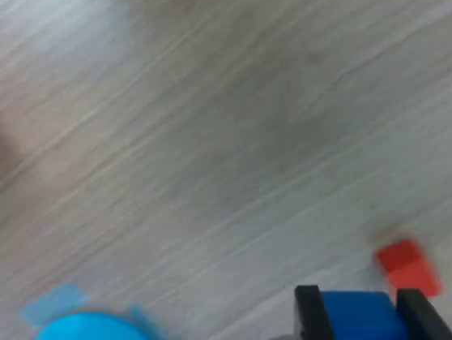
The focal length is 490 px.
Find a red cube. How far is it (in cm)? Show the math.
Position in the image: (407, 268)
Opposite edges: (388, 282), (428, 262)
Apparent span = √((428 − 388)² + (282 − 262)²) = 45 px
Real span ≈ 2.5 cm
Distance from the camera = focal length × real span / apparent span = 490 × 2.5 / 45 = 27.2 cm
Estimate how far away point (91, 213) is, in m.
0.29
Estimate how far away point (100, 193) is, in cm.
29.2
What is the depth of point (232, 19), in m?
0.26
